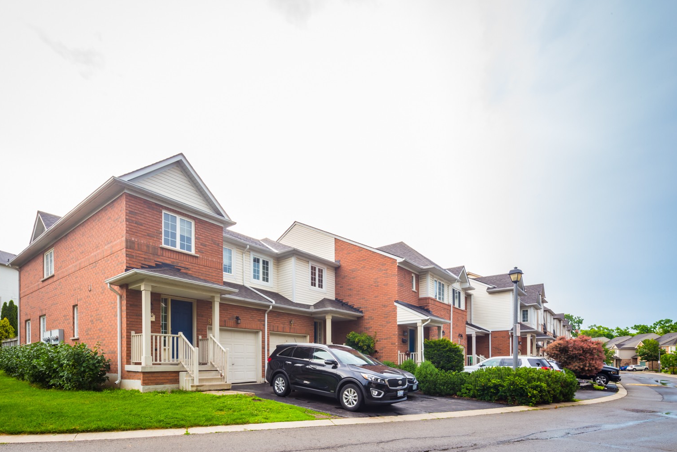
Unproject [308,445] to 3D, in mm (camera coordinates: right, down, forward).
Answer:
(-506, 3703, 7651)

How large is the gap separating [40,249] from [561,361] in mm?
26040

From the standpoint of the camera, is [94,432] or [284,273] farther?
[284,273]

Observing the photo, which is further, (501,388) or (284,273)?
(284,273)

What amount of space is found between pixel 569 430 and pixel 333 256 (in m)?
16.5

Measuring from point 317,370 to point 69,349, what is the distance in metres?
7.31

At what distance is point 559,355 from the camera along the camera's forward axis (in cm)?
2403

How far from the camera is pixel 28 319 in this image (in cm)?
2114

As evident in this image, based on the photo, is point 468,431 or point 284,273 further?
point 284,273

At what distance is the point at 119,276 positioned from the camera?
12.8m

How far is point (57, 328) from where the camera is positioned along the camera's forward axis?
17751 mm

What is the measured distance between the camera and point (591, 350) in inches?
924

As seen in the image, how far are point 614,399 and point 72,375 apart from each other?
61.8 ft

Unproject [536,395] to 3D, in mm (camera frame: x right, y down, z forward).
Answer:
(6163, 5283, 14163)

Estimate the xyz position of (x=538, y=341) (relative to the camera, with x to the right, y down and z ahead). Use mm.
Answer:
(20668, 11975, 47022)

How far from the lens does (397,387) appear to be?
1196 centimetres

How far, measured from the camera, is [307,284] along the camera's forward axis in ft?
75.1

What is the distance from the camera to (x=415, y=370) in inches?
708

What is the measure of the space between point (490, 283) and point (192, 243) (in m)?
27.6

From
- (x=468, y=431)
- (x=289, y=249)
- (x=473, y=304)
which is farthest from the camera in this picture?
(x=473, y=304)

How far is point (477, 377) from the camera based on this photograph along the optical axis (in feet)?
50.9

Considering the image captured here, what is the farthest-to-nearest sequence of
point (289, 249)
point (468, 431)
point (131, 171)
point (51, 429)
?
point (289, 249) > point (131, 171) > point (468, 431) > point (51, 429)

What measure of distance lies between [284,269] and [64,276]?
31.1 ft
